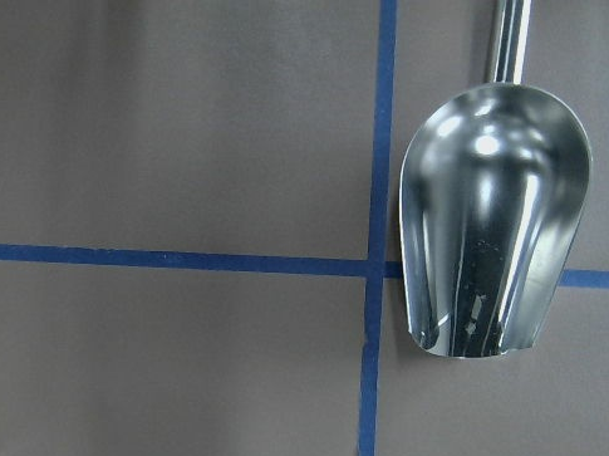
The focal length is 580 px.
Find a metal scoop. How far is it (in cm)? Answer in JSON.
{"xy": [491, 220], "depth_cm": 31.7}
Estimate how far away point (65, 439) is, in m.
0.356
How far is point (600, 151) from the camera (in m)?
0.340
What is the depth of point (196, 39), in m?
0.357
